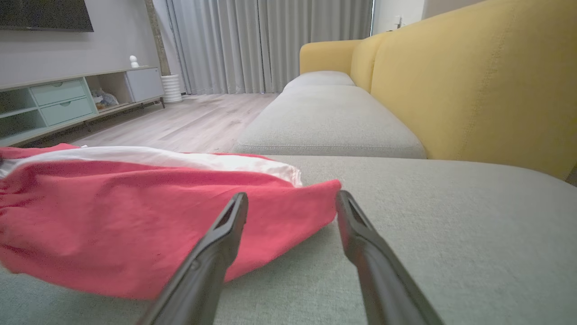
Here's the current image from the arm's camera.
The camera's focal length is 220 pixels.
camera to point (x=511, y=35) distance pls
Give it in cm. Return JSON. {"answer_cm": 40.8}
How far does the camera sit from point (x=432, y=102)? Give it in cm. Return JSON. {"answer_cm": 63.0}
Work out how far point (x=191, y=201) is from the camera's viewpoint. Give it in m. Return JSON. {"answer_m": 0.191}
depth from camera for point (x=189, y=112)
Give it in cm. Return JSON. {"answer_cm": 260.0}
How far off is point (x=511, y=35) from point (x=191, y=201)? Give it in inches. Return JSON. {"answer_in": 25.3}
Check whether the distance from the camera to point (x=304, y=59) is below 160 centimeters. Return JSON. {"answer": false}
